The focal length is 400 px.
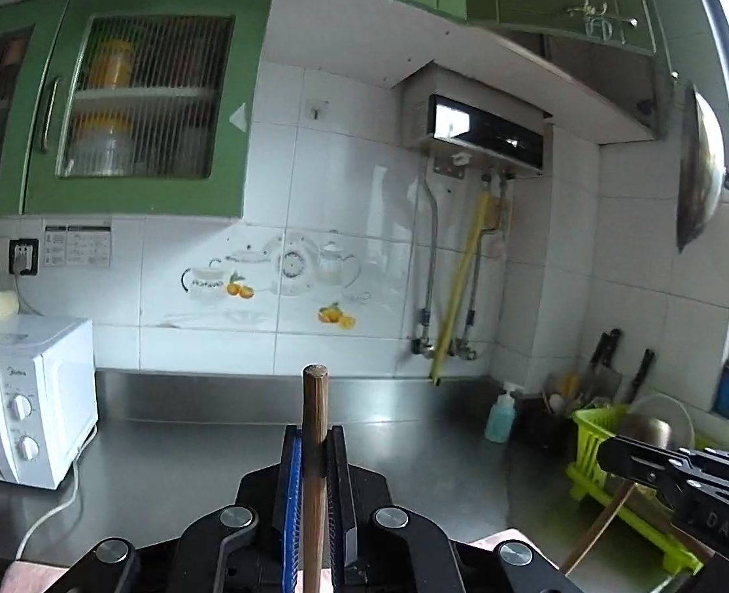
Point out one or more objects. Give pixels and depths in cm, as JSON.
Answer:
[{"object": "dark brown wooden chopstick", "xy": [313, 502], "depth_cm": 10.8}]

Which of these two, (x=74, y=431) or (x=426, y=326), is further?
(x=426, y=326)

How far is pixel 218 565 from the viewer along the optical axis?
58 mm

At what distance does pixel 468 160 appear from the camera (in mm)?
949

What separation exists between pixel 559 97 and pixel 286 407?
102.1cm

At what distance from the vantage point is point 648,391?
870 millimetres

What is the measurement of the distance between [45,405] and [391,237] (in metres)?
0.850

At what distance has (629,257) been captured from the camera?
3.187 ft

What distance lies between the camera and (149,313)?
83.5cm

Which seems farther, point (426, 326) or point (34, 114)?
point (426, 326)

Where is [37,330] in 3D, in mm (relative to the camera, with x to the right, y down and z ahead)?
(-607, 50, 571)

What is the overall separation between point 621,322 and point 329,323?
824 mm

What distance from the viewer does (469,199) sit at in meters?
1.084

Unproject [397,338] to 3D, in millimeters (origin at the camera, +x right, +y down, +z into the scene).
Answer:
(89, 111, 1070)

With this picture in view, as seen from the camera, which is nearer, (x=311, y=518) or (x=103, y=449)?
(x=311, y=518)

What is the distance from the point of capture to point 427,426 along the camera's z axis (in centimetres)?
106.3

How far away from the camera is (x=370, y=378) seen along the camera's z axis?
1044mm

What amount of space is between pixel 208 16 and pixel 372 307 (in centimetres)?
76.8
